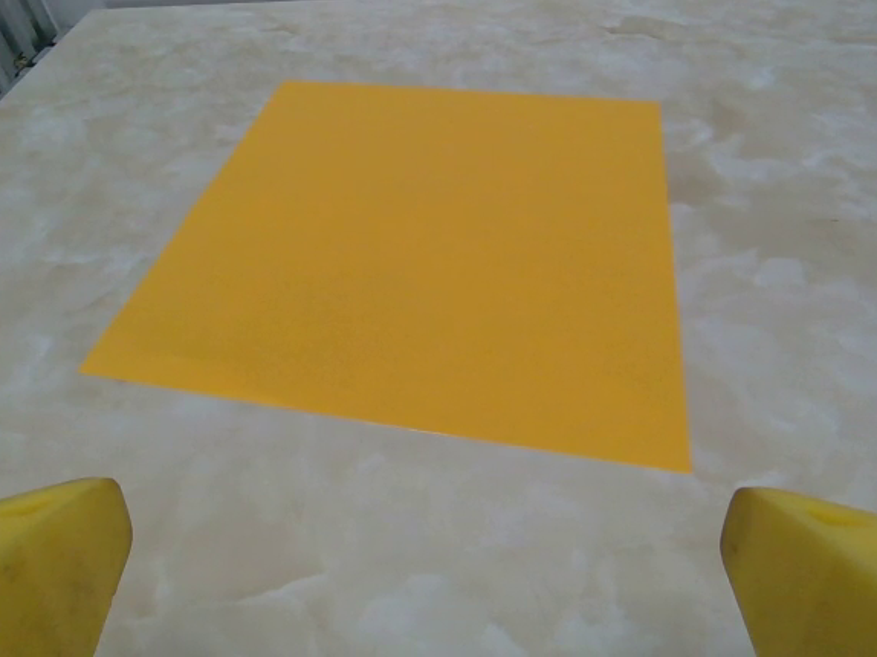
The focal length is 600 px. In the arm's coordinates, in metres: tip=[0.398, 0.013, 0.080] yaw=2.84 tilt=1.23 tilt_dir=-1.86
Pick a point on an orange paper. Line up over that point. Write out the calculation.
Orange paper: at (440, 260)
Where the gripper would land: (431, 640)
Gap right in the picture ≈ 0.004 m
Gap up in the picture ≈ 0.128 m
Picture right, in the arm's axes = (cos(yaw), sin(yaw)) = (cos(2.84), sin(2.84)) = (-0.955, 0.297)
Picture up, in the arm's axes = (-sin(yaw), cos(yaw)) = (-0.297, -0.955)
Move = gap right × picture right + gap up × picture up = 0.004 × (-0.955, 0.297) + 0.128 × (-0.297, -0.955) = (-0.042, -0.121) m
New position = tip + move = (0.398, 0.013) + (-0.042, -0.121) = (0.356, -0.108) m
Length of the move = √((-0.042)² + (-0.121)²) = 0.128 m
Lined up before moving (within 0.02 m)? 0.128 ≥ 0.02, so no
